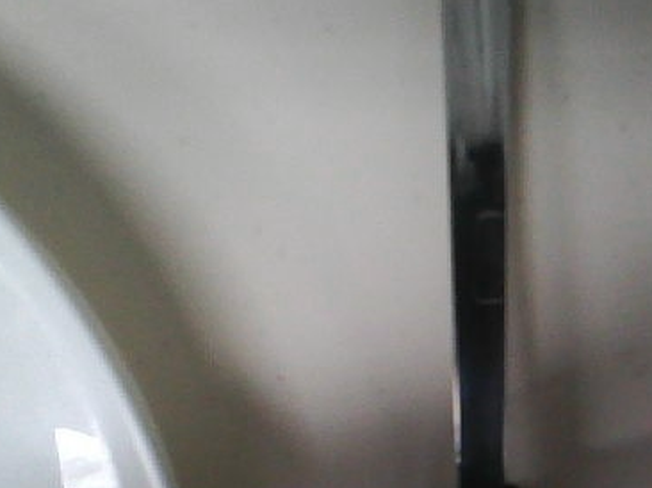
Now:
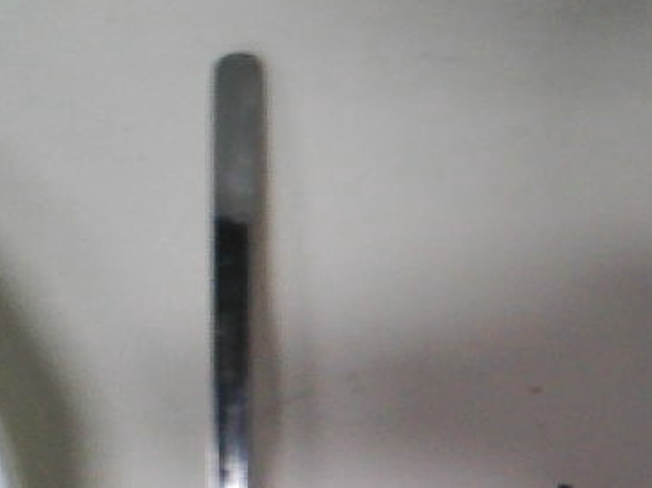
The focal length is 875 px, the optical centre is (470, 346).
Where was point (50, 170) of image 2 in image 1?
[214, 38]
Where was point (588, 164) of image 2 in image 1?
out of view
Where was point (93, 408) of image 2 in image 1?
[267, 385]
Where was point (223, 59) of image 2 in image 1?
out of view
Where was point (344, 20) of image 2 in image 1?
out of view
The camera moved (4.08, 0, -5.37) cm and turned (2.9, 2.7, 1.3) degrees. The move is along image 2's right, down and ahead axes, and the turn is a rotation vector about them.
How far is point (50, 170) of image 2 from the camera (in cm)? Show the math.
Same point in image 1: (214, 38)
Lens distortion: small
Corrected for the turn = (214, 38) rotated by (-2.9, -2.7, -1.3) degrees = (167, 89)
Shift in x = 167 - 50 = 117 px
Pixels from centre = 167 - 470 = -303 px
Depth = (focal length * move right - pixels from centre * move ahead) / shift = (875 * 4.08 - (-303) * (-5.37)) / 117 = (3570 - 1627.11) / 117 = 1942.89 / 117 = 16.6 cm
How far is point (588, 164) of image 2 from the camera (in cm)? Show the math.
Same point in image 1: out of view, so can't triangulate
Depth by eye ~ 17.1 cm
